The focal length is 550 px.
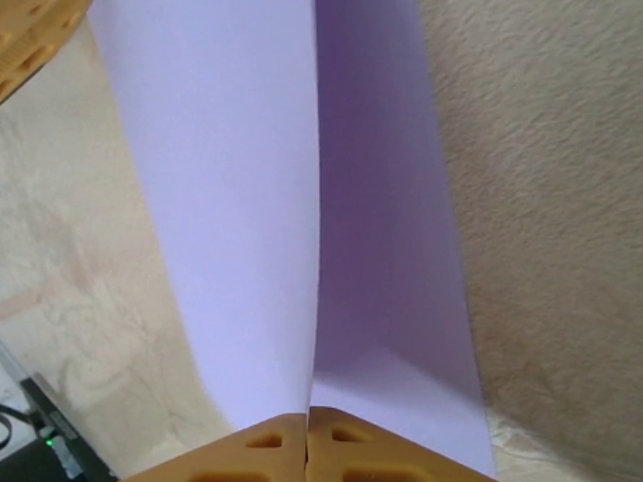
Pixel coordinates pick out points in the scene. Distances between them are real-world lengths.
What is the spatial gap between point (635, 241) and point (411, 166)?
0.032 m

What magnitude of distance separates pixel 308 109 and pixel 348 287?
0.035 metres

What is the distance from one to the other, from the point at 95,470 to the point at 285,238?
37.6 cm

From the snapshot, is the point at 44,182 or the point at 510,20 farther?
the point at 44,182

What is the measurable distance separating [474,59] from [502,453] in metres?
0.065

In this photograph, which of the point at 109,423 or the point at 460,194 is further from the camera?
the point at 109,423

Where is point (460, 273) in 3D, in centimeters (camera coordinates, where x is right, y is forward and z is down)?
(2.1, 8.6, 0.5)

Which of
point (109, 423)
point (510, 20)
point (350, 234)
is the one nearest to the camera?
point (510, 20)

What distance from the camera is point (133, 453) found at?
12.28 inches

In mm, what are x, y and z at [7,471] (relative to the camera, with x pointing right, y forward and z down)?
(-239, 412, 175)

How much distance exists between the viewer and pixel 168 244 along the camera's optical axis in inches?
6.26

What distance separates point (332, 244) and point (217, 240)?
0.141 ft

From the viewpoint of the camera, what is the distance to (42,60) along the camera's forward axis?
0.142m

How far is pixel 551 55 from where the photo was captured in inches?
2.47

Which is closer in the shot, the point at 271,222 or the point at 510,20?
the point at 510,20

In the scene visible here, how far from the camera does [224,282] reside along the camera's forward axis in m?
0.144

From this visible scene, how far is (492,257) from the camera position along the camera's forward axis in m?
0.080

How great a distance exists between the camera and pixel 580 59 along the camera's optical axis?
61mm

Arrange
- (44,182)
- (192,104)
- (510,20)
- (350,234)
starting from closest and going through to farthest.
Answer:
(510,20), (350,234), (192,104), (44,182)

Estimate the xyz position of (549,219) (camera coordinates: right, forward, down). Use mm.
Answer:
(29, 71, -3)

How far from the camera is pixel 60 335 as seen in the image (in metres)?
0.325

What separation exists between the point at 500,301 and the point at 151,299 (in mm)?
136

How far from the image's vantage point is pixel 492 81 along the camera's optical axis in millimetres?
69
